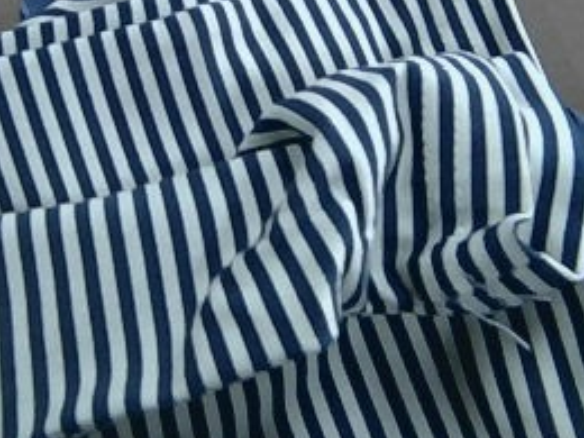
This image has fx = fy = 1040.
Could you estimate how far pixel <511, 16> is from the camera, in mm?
Maybe 262 millimeters.
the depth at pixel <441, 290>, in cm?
About 23.2 centimeters.
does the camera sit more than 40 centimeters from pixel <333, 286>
Nope.
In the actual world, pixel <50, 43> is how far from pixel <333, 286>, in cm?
Close to 9.1 centimeters.
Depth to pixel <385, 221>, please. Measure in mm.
Roughly 229 millimeters.
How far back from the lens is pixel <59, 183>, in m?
The camera is 0.238 meters from pixel <59, 183>.
